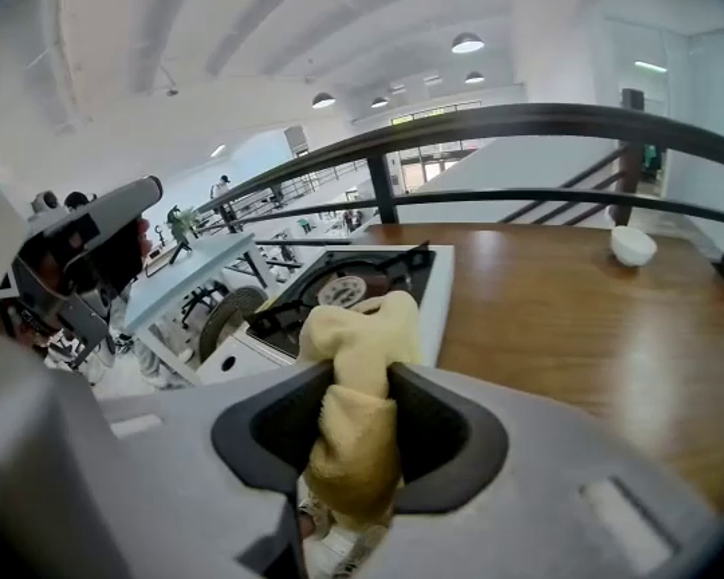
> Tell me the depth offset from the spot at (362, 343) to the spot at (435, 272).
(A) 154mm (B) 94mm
A
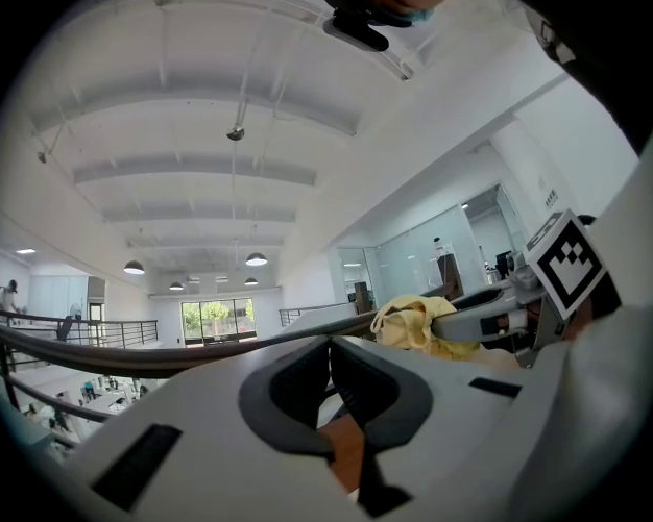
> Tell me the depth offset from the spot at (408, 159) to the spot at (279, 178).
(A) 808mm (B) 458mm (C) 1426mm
C
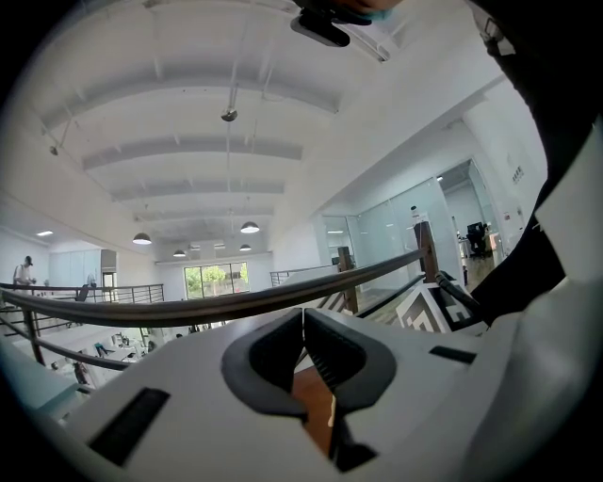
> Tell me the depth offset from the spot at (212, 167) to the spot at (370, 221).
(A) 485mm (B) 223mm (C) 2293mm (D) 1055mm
D
